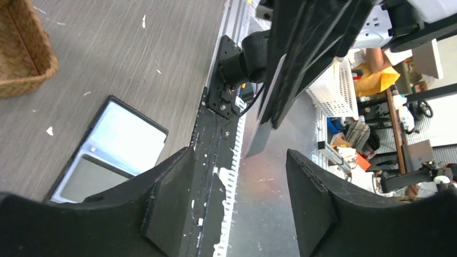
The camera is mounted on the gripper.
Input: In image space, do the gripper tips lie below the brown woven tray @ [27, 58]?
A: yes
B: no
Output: A
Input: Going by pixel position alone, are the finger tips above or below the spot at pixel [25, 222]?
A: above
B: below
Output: A
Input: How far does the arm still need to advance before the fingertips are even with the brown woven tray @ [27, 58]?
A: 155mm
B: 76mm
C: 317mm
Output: A
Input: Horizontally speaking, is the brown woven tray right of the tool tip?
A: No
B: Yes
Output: A
